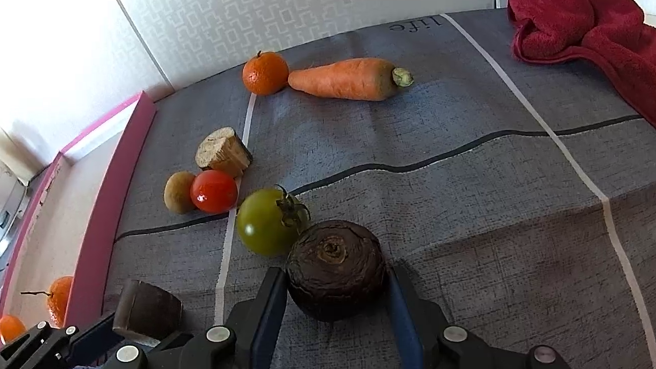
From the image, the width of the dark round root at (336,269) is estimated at 3.8 cm.
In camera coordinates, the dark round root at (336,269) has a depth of 11.2 cm.
